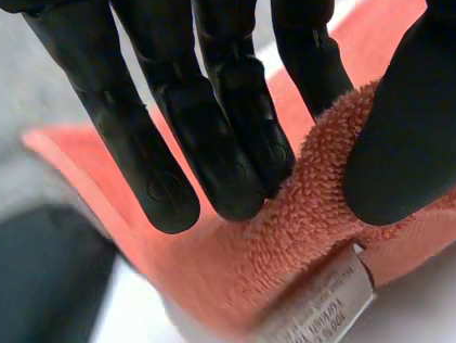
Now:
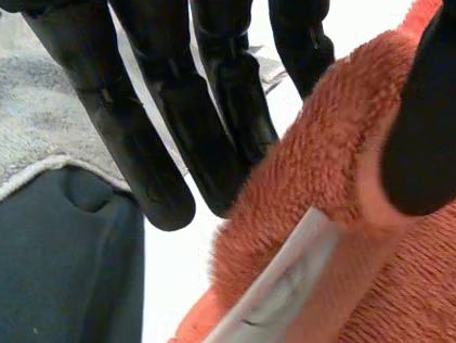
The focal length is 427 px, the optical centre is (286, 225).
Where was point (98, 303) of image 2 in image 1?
[54, 320]
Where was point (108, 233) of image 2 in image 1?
[81, 265]
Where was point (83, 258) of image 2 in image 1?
[52, 280]
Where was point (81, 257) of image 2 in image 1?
[51, 278]
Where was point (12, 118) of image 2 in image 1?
[26, 167]
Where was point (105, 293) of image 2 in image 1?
[63, 314]
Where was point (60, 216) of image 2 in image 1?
[42, 241]
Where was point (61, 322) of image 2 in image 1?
[16, 329]
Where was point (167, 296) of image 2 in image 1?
[119, 328]
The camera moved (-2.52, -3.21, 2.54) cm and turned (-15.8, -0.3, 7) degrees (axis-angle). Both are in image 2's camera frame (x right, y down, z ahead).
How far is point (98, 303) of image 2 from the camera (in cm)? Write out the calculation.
Same point in image 1: (54, 320)
Lens distortion: small
With the camera's turn undone = (54, 320) rotated by (15.8, 0.3, -7) degrees = (70, 227)
Shift in y = 227 − 303 = -76 px
Pixels from centre = 227 − 225 = 2 px
Depth = (focal length × move down − pixels from centre × move ahead) ÷ shift = (427 × (-3.21) − 2 × 2.54) ÷ (-76) = (-1370.67 − 5.08) ÷ (-76) = -1375.75 ÷ (-76) = 18.1 cm
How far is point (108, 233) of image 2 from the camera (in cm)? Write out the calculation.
Same point in image 1: (81, 265)
Lens distortion: small
With the camera's turn undone = (81, 265) rotated by (15.8, 0.3, -7) degrees = (82, 172)
Shift in y = 172 − 233 = -61 px
Pixels from centre = 172 − 225 = -53 px
Depth = (focal length × move down − pixels from centre × move ahead) ÷ shift = (427 × (-3.21) − (-53) × 2.54) ÷ (-61) = (-1370.67 − (-134.62)) ÷ (-61) = -1236.05 ÷ (-61) = 20.3 cm
